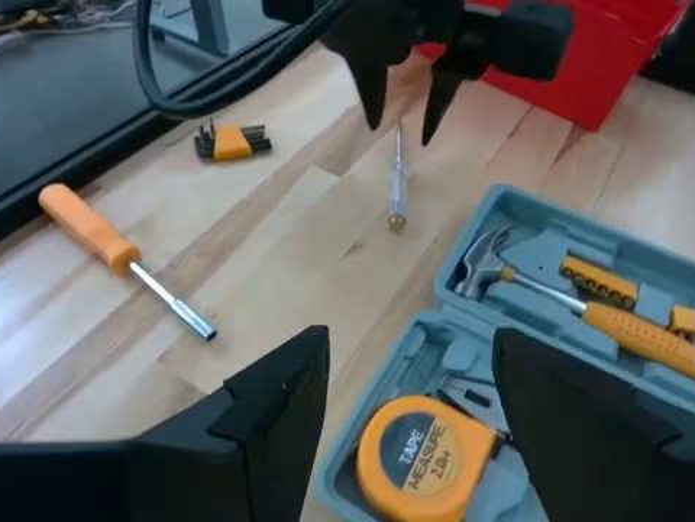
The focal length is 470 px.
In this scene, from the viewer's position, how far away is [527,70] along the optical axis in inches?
9.90

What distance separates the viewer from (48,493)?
0.117 ft

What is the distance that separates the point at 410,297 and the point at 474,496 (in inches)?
5.04

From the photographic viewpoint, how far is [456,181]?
382mm

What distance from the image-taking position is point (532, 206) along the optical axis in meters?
0.338

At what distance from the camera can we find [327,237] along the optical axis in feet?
1.118

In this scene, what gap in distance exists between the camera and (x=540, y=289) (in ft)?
0.962

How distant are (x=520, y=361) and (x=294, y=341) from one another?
45 millimetres

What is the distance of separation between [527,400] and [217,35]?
204.3cm

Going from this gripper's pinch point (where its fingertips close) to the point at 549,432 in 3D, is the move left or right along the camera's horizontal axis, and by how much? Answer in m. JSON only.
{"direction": "right", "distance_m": 0.018}

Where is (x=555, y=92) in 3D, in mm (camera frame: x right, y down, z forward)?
(196, -159, 430)

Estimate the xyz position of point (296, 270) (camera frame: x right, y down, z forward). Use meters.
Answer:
(-0.034, 0.006, 0.321)

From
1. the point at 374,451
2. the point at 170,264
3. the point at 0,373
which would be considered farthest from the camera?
the point at 170,264

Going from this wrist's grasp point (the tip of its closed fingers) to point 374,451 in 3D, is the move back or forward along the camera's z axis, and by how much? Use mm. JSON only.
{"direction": "forward", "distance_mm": 114}

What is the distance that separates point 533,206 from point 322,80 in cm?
25.0

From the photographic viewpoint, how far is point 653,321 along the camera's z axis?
0.926 feet

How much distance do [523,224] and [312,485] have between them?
232 mm

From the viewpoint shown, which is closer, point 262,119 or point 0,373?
point 0,373

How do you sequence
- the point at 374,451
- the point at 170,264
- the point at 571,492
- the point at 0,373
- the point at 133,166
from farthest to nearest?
the point at 133,166 → the point at 170,264 → the point at 0,373 → the point at 374,451 → the point at 571,492

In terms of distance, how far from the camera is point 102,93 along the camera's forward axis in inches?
69.67

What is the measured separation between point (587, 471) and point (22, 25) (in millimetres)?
2555

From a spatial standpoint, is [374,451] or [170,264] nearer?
[374,451]

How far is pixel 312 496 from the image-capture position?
0.767 feet

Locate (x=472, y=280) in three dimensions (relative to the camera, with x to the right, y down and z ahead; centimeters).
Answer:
(8.0, 1.2, 29.5)

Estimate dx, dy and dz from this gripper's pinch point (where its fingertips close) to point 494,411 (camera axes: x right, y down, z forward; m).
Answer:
(0.061, 0.059, 0.134)

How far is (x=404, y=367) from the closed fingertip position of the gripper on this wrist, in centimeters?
15.9

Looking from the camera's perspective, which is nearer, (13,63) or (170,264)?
(170,264)
